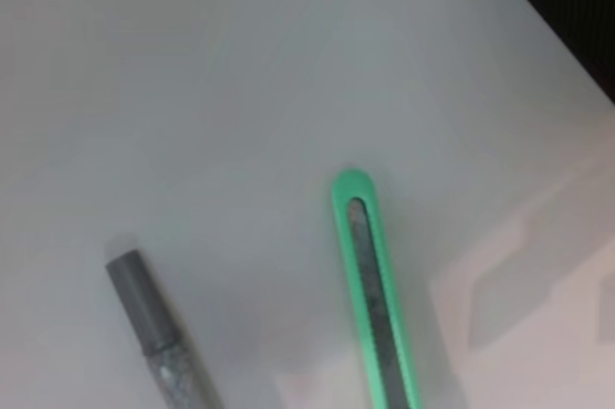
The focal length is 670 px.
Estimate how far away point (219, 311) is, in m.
0.224
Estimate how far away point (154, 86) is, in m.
0.238
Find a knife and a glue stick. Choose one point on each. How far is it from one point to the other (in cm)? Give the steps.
Knife: at (376, 287), depth ~ 22.2 cm
Glue stick: at (160, 338), depth ~ 21.5 cm
Offset in the image plane ~ 7.2 cm
Depth offset = 22.2 - 21.5 = 0.7 cm
Straight-line distance = sqrt(offset in the image plane**2 + depth offset**2) = sqrt(7.2**2 + 0.7**2) = 7.2 cm
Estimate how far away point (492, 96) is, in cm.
23.6
